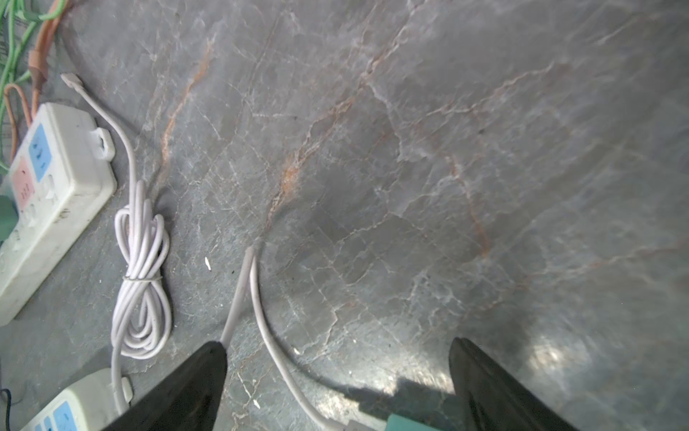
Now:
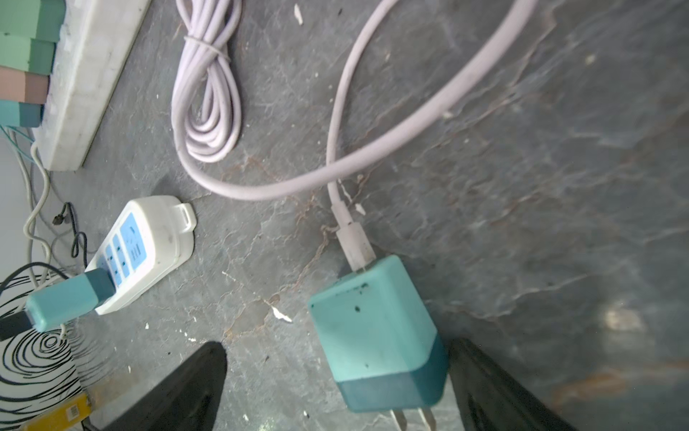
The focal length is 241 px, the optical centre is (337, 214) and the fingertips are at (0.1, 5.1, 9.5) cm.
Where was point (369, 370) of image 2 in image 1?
out of view
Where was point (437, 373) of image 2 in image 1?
out of view
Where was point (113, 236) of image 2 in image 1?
[45, 418]
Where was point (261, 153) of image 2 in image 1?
[186, 348]
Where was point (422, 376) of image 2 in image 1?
out of view
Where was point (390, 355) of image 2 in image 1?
out of view
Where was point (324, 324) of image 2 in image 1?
out of view
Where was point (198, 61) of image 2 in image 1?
[134, 293]
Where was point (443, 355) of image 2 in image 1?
out of view
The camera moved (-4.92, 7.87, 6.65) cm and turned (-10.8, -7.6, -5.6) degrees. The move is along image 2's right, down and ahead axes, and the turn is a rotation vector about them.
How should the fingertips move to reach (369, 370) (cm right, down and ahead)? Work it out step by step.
Match in image 1: out of view, so can't triangulate
Depth by eye ≈ 8.8 cm
Right of the camera ≈ 1.2 cm
Down from the camera ≈ 5.3 cm
From the fingertips = (right, down, depth) − fingertips = (1.2, 5.3, 8.8) − (0.1, 5.1, 9.5) = (1.1, 0.2, -0.7) cm
Between the fingers? yes
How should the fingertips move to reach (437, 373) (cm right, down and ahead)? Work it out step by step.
Match in image 1: out of view, so can't triangulate
Depth by eye ≈ 8.5 cm
Right of the camera ≈ 3.5 cm
Down from the camera ≈ 5.2 cm
From the fingertips = (right, down, depth) − fingertips = (3.5, 5.2, 8.5) − (0.1, 5.1, 9.5) = (3.4, 0.1, -1.0) cm
Between the fingers? maybe
